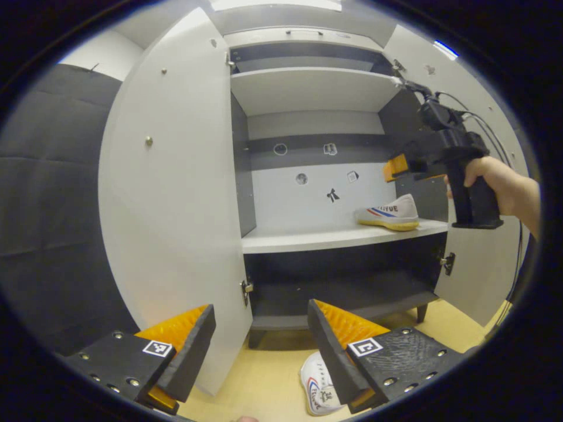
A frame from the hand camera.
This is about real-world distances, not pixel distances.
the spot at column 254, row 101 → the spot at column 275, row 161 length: 23 centimeters.
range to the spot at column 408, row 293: 34 centimeters.
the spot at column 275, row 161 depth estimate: 57 centimeters.
